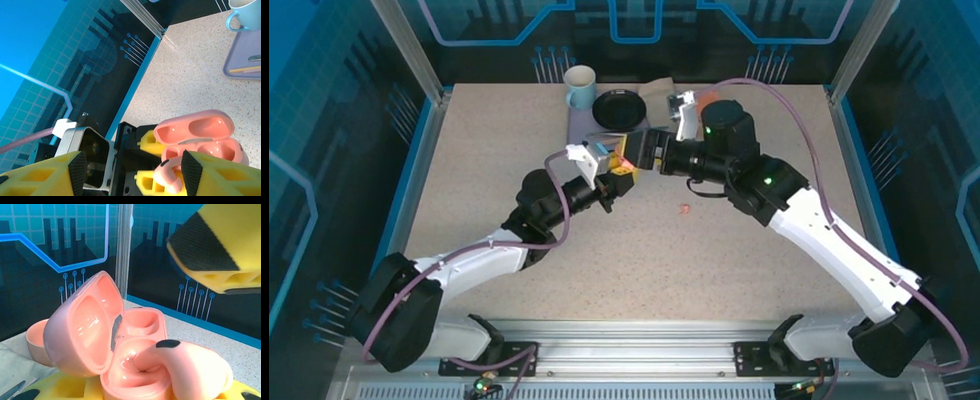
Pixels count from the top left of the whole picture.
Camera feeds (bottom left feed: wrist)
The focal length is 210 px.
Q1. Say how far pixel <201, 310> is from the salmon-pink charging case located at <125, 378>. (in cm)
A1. 71.2 cm.

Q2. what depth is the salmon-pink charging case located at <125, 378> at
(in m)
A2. 0.063 m.

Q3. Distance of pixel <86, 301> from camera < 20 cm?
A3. Yes.

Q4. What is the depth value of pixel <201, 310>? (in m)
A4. 0.731 m.

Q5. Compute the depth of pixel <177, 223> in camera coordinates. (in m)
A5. 0.687 m.

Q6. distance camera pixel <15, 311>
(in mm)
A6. 565 mm.

